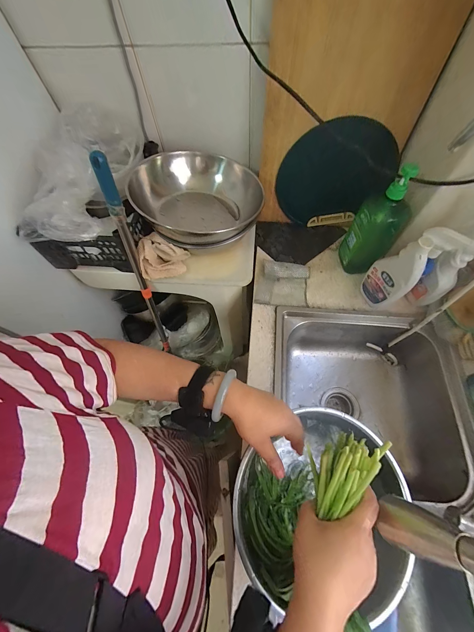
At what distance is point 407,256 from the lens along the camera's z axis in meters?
0.518

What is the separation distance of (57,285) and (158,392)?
2.350 feet

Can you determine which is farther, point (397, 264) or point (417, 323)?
point (417, 323)

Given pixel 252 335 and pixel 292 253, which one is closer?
pixel 252 335

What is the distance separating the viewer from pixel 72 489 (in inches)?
8.68

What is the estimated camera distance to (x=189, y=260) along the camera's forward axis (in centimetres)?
65.0

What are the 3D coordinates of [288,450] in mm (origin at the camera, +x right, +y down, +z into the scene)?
(104, 270, 499)

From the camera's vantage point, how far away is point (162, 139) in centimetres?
106.4

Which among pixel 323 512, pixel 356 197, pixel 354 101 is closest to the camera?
pixel 323 512

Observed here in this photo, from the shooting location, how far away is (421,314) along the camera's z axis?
65.0 centimetres

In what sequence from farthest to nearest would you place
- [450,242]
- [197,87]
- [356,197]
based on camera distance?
[197,87], [356,197], [450,242]

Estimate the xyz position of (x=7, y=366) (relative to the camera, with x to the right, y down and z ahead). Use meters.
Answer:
(-0.213, 0.047, 0.230)

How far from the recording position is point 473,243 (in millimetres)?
485

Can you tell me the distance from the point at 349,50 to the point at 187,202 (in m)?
0.455

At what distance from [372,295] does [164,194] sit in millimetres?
591

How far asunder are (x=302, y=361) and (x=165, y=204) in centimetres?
60.6

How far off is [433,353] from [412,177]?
1.510 feet

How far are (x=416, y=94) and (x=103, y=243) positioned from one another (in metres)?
0.748

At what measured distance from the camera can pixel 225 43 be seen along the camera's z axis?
555 mm

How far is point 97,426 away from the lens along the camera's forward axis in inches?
10.86

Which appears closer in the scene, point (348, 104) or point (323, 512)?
point (323, 512)

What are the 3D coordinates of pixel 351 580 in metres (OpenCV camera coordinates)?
(0.120, 0.277, 0.260)

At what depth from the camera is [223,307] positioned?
760mm
